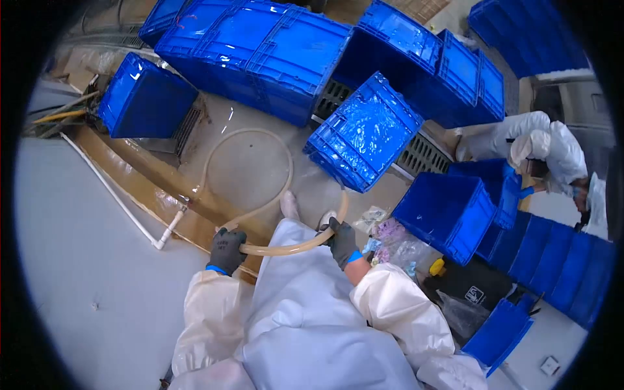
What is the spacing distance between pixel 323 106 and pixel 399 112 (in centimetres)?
62.2

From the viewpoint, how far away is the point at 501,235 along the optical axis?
1222 mm

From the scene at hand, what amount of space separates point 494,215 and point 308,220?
1.150m

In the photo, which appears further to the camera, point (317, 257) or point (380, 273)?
point (317, 257)

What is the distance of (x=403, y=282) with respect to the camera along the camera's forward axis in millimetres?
370

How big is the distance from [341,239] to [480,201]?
816 mm

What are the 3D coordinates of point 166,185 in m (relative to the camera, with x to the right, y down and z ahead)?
(-0.971, -0.075, 1.013)

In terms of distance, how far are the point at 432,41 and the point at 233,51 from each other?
0.877 meters

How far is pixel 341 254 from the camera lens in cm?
45.7

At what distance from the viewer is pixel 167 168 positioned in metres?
1.062

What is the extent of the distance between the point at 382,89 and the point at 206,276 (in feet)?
2.535

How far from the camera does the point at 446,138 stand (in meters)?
1.231

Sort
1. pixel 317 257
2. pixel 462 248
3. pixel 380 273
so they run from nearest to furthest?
pixel 380 273, pixel 317 257, pixel 462 248

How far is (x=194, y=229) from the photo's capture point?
970 mm

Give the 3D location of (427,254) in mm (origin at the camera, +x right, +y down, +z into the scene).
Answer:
(849, 444, 1342)

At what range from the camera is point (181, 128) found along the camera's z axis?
1065mm

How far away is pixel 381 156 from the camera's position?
658mm

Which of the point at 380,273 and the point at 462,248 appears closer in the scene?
the point at 380,273

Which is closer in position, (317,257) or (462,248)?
(317,257)

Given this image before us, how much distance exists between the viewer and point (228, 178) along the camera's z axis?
1.089 meters

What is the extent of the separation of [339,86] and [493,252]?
187.7 cm

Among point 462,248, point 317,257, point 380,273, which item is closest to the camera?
point 380,273

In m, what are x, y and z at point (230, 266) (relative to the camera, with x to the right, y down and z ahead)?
(-0.198, 0.157, 0.401)
